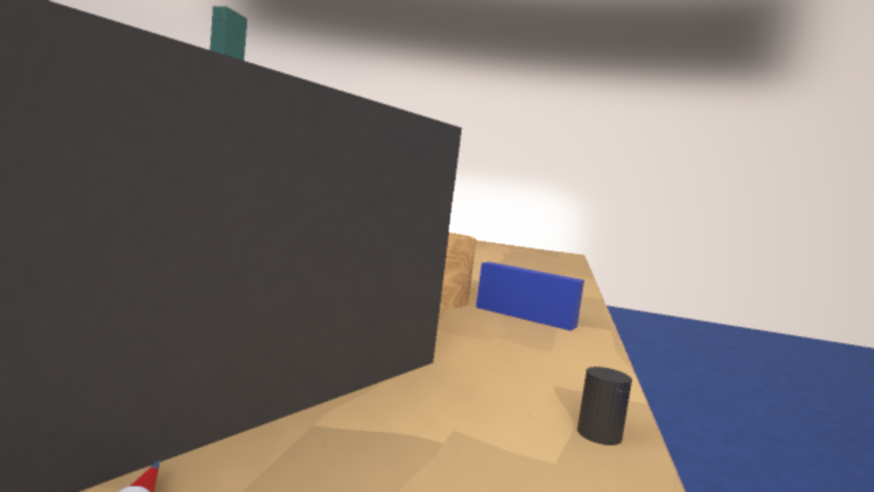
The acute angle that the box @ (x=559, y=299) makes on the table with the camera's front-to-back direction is 60°.
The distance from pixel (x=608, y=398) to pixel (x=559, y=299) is 225 mm.
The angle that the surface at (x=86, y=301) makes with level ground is 90°.
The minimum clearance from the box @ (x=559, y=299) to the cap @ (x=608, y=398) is 198 mm.
